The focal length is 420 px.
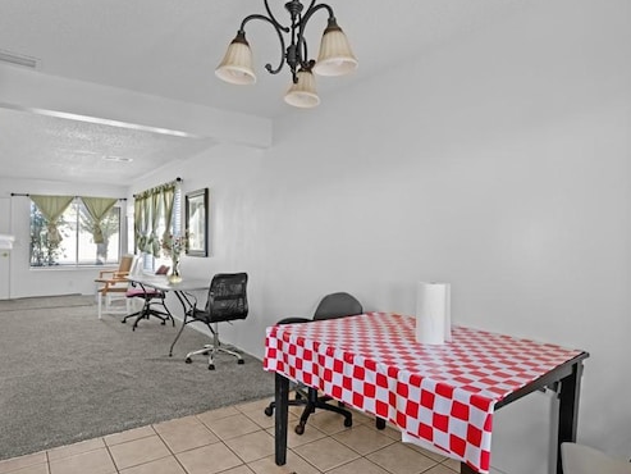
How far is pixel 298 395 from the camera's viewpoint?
312 cm

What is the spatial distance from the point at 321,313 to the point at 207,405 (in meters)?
1.11

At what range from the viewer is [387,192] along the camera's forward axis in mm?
2943

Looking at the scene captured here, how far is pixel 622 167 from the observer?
6.17ft

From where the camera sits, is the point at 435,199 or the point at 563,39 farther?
the point at 435,199

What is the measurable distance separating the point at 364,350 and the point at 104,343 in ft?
13.6

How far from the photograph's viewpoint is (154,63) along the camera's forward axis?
112 inches

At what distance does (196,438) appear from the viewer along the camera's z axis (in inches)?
103

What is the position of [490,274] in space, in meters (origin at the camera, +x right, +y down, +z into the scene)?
(0.96, 0.21, 2.34)

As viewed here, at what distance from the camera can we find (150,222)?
7.41 m

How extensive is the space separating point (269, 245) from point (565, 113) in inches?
111

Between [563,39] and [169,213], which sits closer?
[563,39]

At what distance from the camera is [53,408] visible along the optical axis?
118 inches

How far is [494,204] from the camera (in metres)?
2.33

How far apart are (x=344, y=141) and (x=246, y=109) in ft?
3.71

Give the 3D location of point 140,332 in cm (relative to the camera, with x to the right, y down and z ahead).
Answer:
(-236, 128, 551)

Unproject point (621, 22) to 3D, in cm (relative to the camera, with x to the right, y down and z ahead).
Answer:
(134, -94, 190)

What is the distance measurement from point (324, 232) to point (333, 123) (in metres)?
0.90

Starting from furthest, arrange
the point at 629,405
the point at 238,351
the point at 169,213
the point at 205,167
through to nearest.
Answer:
the point at 169,213 → the point at 205,167 → the point at 238,351 → the point at 629,405

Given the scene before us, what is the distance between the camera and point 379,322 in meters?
2.56

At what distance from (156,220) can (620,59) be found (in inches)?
262

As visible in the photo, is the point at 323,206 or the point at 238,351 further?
the point at 238,351

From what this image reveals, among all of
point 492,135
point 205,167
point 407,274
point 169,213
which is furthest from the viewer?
point 169,213
